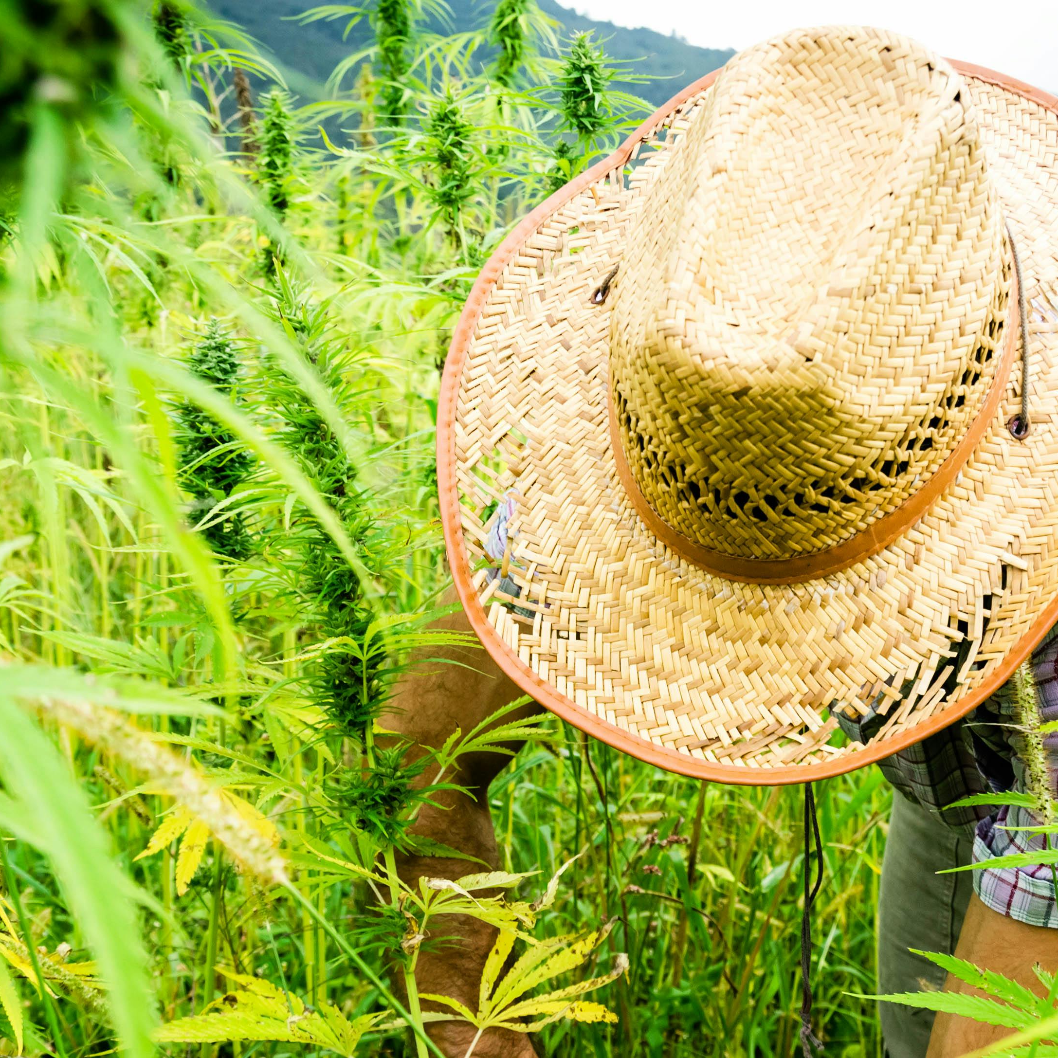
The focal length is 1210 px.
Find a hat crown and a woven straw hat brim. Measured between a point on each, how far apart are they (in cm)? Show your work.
Hat crown: at (807, 295), depth ≈ 49.9 cm
Woven straw hat brim: at (874, 608), depth ≈ 54.4 cm
Difference across the image ≈ 13.7 cm
Depth difference = 54.4 - 49.9 = 4.5 cm
Total distance = √(difference across the image² + depth difference²) = √(13.7² + 4.5²) = 14.4 cm
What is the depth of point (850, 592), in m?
0.55
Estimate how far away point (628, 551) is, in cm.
59.4
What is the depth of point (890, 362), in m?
0.49
